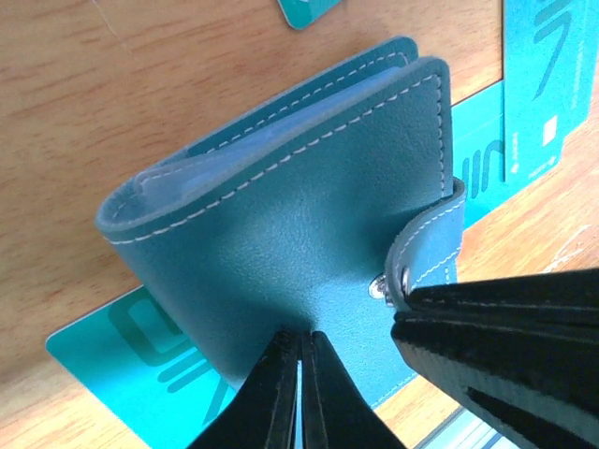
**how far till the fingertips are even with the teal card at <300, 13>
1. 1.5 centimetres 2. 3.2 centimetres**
1

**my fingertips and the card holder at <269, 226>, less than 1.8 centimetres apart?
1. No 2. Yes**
1

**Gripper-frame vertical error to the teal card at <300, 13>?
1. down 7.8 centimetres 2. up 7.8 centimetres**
2

